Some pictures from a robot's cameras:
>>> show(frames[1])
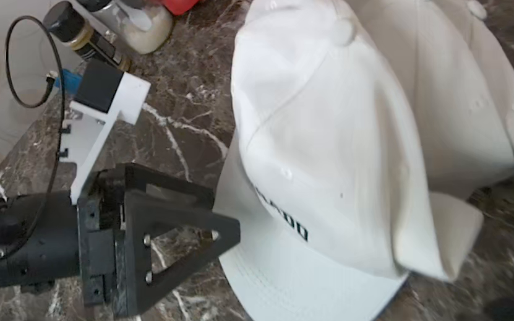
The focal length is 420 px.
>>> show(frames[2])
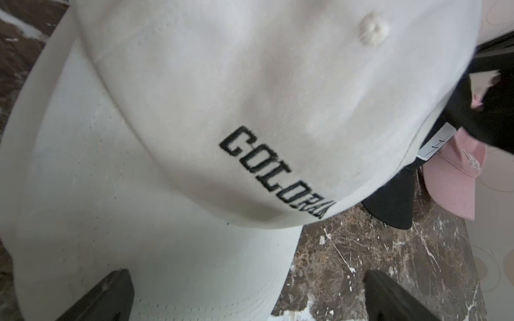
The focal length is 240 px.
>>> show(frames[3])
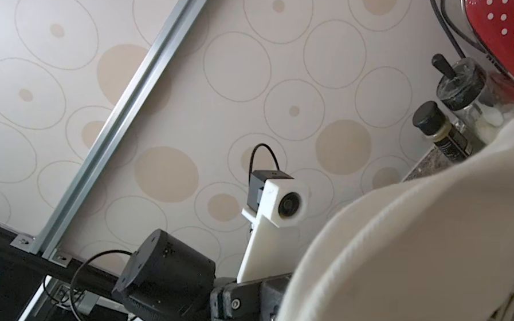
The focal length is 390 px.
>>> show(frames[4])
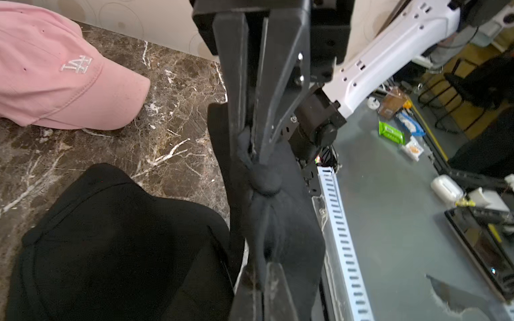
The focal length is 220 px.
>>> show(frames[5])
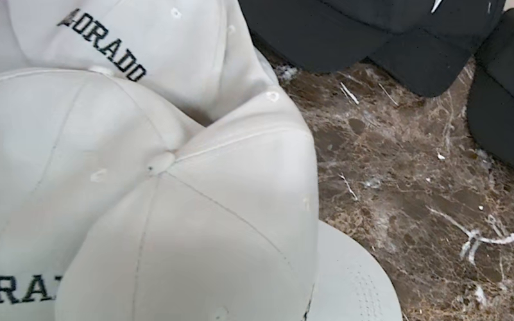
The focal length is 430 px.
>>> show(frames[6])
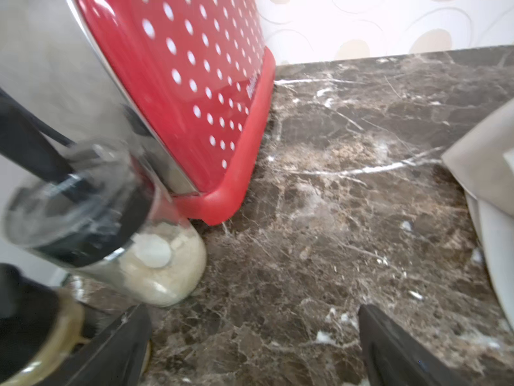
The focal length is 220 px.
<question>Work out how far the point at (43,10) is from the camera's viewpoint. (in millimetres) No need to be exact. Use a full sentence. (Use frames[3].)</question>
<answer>The z-distance from the camera to the point at (43,10) is 632 mm.</answer>
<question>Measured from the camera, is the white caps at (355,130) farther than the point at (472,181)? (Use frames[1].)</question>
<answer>No</answer>
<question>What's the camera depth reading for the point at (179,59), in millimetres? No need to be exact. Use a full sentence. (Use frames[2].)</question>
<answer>From where the picture was taken, the point at (179,59) is about 78 mm away.</answer>
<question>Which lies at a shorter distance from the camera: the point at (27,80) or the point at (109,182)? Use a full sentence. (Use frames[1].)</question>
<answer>Comparing the point at (27,80) and the point at (109,182), the smaller distance from the camera belongs to the point at (109,182).</answer>
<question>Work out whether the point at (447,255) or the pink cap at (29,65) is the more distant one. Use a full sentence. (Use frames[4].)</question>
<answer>Between the point at (447,255) and the pink cap at (29,65), the more distant from the lens is the point at (447,255).</answer>
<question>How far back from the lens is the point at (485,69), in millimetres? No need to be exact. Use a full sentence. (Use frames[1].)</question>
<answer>Looking through the camera, the point at (485,69) is about 228 mm away.</answer>
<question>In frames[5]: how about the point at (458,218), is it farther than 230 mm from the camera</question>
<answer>Yes</answer>
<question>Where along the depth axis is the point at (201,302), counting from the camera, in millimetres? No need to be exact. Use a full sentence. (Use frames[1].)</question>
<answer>The point at (201,302) appears at a camera distance of 362 mm.</answer>
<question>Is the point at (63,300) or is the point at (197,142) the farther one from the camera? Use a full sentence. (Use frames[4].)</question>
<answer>Between the point at (197,142) and the point at (63,300), the one that lies farther from the camera is the point at (197,142).</answer>
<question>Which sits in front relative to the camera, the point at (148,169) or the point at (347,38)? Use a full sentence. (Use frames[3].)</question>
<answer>Of the point at (347,38) and the point at (148,169), the one nearer the lens is the point at (347,38).</answer>
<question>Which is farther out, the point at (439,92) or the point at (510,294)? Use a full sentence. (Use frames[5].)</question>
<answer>Of the point at (439,92) and the point at (510,294), the camera is farther from the point at (439,92).</answer>
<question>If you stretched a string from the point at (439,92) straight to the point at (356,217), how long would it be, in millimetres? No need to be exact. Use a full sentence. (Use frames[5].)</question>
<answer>The estimated distance from the point at (356,217) to the point at (439,92) is 177 mm.</answer>
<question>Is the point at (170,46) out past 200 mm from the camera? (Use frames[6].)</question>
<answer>No</answer>
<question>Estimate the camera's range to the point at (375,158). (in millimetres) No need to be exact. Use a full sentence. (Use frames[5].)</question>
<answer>The point at (375,158) is at a depth of 370 mm.</answer>
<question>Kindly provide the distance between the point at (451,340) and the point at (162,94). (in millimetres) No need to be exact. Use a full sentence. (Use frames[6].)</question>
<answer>The straight-line distance between the point at (451,340) and the point at (162,94) is 220 mm.</answer>
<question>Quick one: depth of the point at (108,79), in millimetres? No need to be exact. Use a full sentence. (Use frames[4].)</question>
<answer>Seen from the camera, the point at (108,79) lies at a depth of 364 mm.</answer>
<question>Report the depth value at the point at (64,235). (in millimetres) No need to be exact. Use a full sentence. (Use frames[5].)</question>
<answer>The picture puts the point at (64,235) at a depth of 226 mm.</answer>
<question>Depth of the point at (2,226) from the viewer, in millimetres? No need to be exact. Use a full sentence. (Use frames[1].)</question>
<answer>The distance from the camera to the point at (2,226) comes out to 272 mm.</answer>
